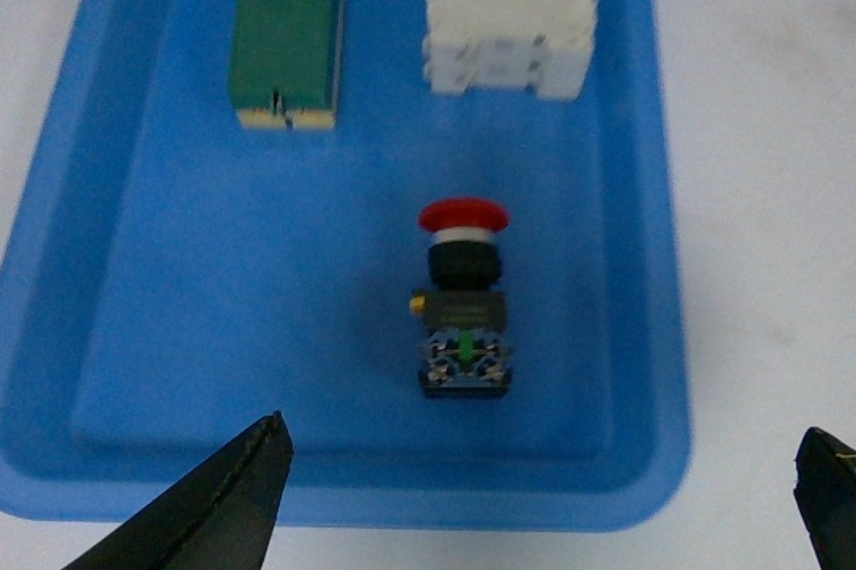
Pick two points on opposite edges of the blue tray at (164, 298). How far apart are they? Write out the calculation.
Actual size ≈ 26.1 cm
Opposite edges: (16, 217), (672, 217)
Size in the image = 672 - 16 = 656 px
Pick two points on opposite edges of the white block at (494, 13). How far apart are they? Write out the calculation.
Actual size ≈ 7.6 cm
Opposite edges: (427, 10), (595, 18)
Size in the image = √((595 - 427)² + (18 - 10)²) = 168 px
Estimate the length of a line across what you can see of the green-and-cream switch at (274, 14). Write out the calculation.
Actual size ≈ 4.6 cm
Opposite edges: (237, 12), (340, 18)
Size in the image = √((340 - 237)² + (18 - 12)²) = 103 px
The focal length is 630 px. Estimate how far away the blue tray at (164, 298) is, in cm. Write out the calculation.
Depth = focal length · actual size / size in the image = 630 · 26.1 / 656 = 25.1 cm
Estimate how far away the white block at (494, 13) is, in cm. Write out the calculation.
Depth = focal length · actual size / size in the image = 630 · 7.6 / 168 = 28.5 cm
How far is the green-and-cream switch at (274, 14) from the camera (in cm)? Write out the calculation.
Depth = focal length · actual size / size in the image = 630 · 4.6 / 103 = 28.1 cm
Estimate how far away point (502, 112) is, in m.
0.307
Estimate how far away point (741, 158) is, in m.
0.314
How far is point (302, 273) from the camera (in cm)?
27.5
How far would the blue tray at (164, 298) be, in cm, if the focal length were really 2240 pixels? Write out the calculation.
Depth = focal length · actual size / size in the image = 2240 · 26.1 / 656 = 89.1 cm
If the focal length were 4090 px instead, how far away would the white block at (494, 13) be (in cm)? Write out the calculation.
Depth = focal length · actual size / size in the image = 4090 · 7.6 / 168 = 185.0 cm
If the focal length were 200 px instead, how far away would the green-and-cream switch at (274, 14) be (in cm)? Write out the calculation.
Depth = focal length · actual size / size in the image = 200 · 4.6 / 103 = 8.9 cm
